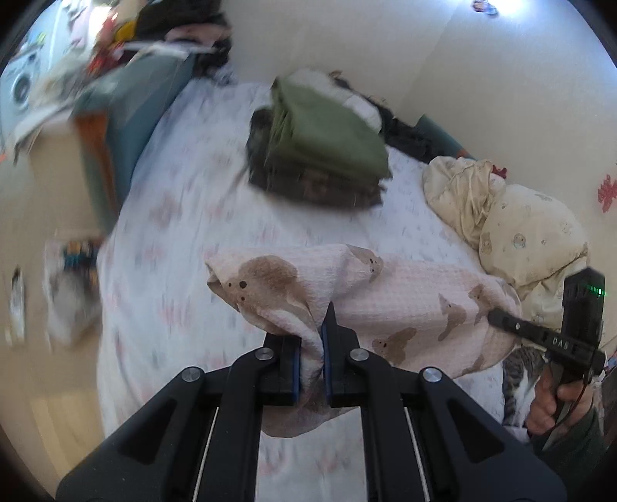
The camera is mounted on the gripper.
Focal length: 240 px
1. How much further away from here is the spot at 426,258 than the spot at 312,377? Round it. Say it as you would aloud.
nineteen inches
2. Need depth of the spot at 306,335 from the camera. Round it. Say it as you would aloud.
three inches
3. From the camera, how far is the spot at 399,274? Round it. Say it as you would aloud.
six inches
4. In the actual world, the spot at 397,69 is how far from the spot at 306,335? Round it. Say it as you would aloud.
seventy-four inches
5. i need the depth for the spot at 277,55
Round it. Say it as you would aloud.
forty-one inches
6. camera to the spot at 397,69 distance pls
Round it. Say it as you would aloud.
fifty inches
